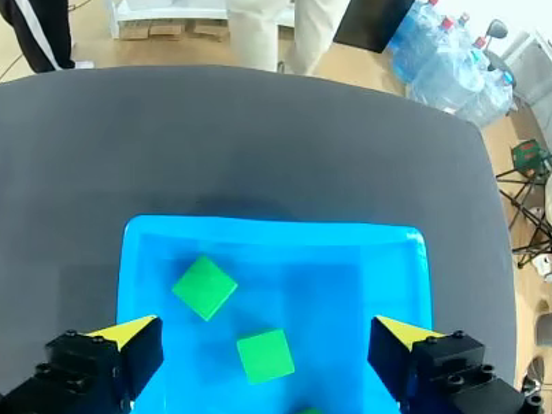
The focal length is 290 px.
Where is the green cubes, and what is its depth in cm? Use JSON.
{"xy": [206, 288], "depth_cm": 16.9}
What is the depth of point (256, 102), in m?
0.25
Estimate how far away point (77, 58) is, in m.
1.02
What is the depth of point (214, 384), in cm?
17.4
